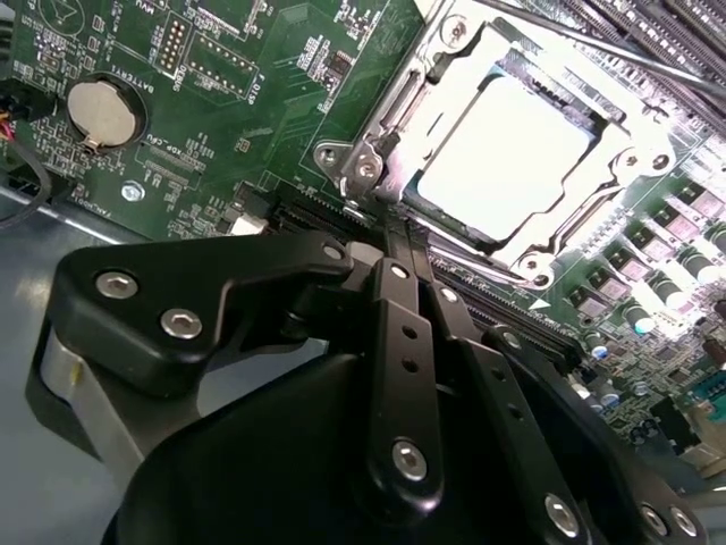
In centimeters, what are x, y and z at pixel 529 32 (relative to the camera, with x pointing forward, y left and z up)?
(12.4, -4.7, 6.6)

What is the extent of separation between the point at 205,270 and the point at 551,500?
2.74 inches

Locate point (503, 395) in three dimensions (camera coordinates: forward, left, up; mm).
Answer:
(85, -27, -24)

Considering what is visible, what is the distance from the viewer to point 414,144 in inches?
5.43

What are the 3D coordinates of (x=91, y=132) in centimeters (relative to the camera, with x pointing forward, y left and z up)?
(13.9, 8.4, 4.3)

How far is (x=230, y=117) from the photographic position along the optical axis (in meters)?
0.142

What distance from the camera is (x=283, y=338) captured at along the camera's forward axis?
0.108 metres

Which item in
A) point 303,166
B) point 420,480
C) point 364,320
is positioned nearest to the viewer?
point 420,480

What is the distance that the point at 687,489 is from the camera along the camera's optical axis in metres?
0.198

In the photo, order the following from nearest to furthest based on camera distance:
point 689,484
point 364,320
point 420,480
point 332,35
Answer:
point 420,480 → point 364,320 → point 332,35 → point 689,484

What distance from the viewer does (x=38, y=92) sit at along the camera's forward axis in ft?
0.448

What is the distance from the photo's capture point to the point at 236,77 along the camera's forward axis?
0.135 metres

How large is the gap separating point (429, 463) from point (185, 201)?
5.09 inches

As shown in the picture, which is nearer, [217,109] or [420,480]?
[420,480]

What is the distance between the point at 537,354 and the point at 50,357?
106 mm

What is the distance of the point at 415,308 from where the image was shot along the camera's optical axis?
0.348ft

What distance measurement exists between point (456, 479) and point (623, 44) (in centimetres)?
12.6

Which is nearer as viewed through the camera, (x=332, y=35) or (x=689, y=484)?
(x=332, y=35)

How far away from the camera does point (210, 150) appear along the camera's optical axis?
5.81 inches

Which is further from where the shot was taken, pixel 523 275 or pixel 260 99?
pixel 523 275

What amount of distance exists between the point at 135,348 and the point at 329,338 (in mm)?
53

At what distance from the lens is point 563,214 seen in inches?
6.00

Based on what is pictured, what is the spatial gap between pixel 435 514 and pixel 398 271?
68mm
